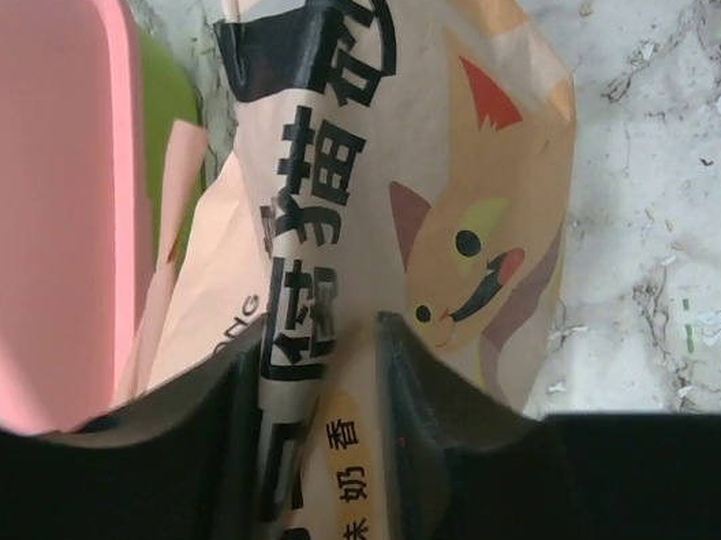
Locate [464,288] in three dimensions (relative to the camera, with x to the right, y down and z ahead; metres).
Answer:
(0.032, 0.006, 0.165)

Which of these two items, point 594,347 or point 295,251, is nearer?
point 295,251

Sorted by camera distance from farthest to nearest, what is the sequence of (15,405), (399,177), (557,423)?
1. (15,405)
2. (399,177)
3. (557,423)

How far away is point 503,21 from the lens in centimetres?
16.5

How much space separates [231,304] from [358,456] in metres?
0.057

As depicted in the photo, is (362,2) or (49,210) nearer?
(362,2)

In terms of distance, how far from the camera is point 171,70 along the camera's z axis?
29.2 centimetres

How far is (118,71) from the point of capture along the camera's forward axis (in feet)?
0.803

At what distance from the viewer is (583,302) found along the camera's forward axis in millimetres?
240

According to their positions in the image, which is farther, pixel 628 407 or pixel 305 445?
pixel 628 407

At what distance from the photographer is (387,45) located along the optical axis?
122mm

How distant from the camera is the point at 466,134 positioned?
150 mm

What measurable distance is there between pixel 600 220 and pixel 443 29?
0.136 metres

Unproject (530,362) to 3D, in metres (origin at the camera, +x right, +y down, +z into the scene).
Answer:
(0.066, 0.036, 0.210)

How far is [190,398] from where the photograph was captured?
0.086 metres

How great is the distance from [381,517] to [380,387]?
0.033 metres

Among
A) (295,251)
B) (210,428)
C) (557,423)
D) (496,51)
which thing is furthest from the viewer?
(496,51)

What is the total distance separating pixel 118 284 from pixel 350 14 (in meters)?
0.182

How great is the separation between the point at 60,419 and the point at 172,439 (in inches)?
7.67

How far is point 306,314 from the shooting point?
110 millimetres

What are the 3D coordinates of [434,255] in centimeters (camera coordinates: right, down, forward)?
(2.1, -0.4, 15.1)

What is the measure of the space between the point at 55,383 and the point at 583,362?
22.9 centimetres

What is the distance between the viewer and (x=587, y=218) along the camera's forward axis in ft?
0.785
